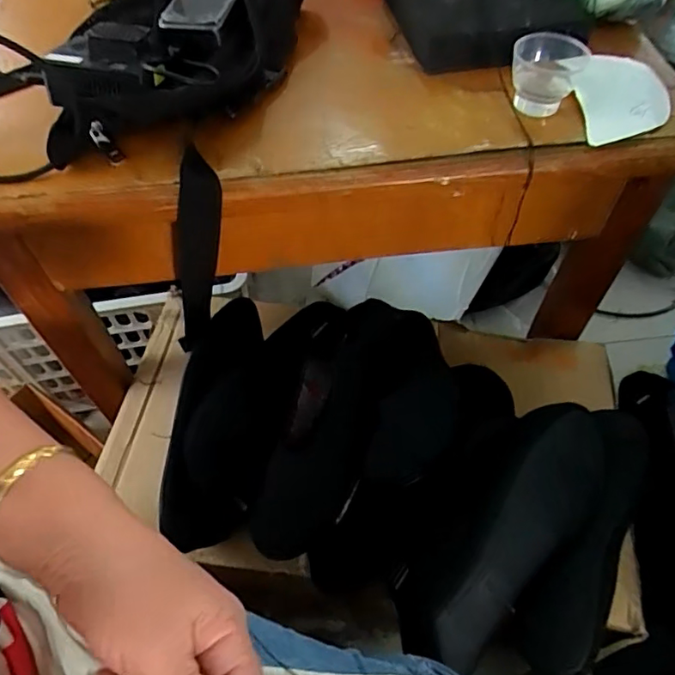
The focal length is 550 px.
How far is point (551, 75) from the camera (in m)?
0.419
